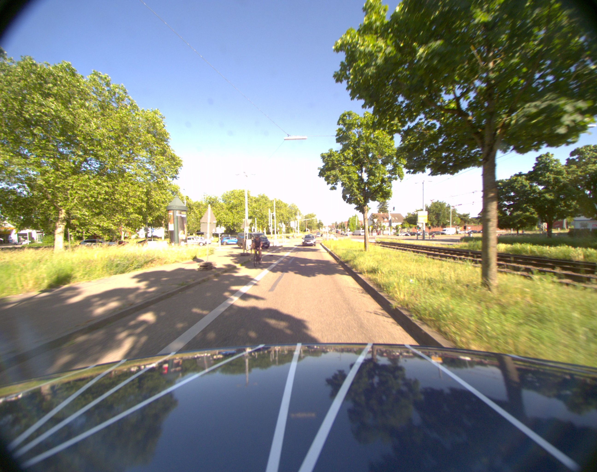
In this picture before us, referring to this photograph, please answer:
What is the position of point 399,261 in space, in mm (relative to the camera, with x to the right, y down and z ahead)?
(4801, 1116, 10034)

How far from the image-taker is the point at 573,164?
2976 cm

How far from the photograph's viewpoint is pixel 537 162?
2893 centimetres

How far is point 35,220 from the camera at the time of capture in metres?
23.2

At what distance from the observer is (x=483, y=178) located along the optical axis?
405cm

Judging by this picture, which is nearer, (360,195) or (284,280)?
(284,280)

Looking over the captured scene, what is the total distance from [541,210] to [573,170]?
5473mm

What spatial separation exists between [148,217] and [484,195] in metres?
29.4

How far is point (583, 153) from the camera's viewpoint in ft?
94.7

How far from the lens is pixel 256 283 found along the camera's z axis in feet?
24.7

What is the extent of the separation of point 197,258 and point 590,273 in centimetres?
1863

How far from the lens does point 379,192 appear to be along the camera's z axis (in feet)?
44.8

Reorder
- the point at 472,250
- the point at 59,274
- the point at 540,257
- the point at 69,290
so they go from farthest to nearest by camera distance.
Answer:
the point at 472,250, the point at 540,257, the point at 59,274, the point at 69,290

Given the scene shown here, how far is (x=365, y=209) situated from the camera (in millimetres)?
14234

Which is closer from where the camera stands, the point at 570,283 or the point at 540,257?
the point at 570,283

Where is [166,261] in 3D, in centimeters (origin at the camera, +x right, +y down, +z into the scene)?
(-701, 122, 1104)

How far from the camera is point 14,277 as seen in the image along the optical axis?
6583 millimetres

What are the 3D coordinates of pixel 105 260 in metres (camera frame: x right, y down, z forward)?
(-7.48, 0.85, 8.07)

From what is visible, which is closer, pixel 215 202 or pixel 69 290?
pixel 69 290

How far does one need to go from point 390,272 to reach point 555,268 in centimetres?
884

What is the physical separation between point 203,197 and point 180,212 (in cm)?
4833

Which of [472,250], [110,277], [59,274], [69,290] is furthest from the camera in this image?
[472,250]

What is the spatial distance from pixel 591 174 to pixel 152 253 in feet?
159
